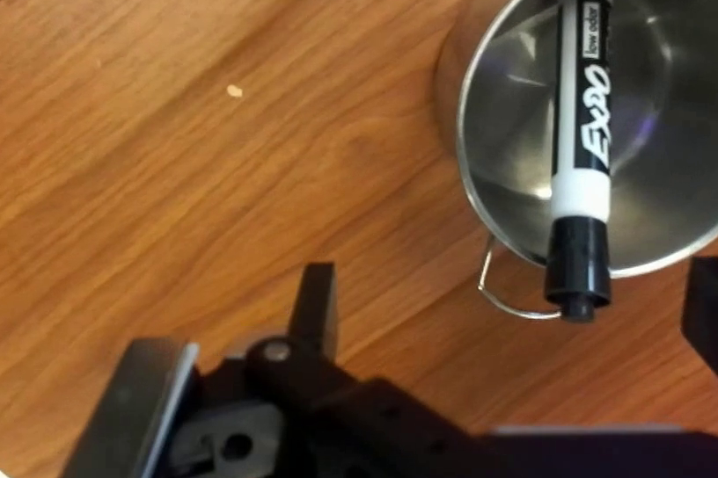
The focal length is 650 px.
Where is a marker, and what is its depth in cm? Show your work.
Location: (581, 111)
Edge pixels: (553, 141), (610, 141)
Size in the image = 610 - 553 = 57 px
True size ~ 1.6 cm
Depth = focal length * true size / size in the image = 650 * 1.6 / 57 = 18.2 cm
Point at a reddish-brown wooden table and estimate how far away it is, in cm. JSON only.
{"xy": [190, 155], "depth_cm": 24.3}
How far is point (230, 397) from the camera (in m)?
0.109
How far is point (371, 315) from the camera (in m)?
0.268
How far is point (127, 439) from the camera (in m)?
0.087
